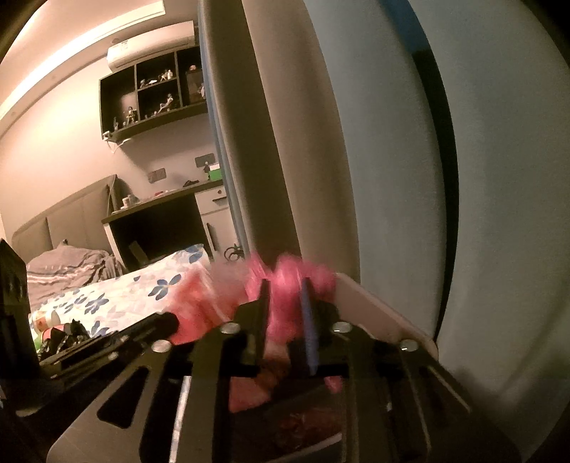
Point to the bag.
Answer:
(289, 281)

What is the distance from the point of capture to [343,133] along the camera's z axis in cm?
22.6

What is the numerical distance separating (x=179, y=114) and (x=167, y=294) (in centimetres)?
161.2

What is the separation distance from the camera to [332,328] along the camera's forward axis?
0.278 ft

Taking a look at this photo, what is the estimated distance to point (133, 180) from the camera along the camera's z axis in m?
1.61

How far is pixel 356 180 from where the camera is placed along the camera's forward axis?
238 millimetres

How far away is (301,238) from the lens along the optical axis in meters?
0.38

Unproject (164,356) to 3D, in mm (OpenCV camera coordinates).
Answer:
(-44, 45, 63)

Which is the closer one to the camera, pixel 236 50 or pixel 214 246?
pixel 236 50

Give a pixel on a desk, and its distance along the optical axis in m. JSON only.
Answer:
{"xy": [160, 221], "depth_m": 1.518}

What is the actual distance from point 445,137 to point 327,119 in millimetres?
163

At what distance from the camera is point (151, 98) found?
4.349 ft

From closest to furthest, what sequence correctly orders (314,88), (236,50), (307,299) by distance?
(307,299)
(314,88)
(236,50)

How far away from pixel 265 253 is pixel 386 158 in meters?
0.30

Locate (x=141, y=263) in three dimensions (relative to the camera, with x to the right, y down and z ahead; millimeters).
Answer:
(-1131, 240, 1478)

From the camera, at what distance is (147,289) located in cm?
47.6

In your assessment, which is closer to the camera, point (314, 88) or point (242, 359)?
point (242, 359)

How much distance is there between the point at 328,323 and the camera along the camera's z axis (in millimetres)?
88

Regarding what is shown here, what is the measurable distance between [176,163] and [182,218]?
0.58 m
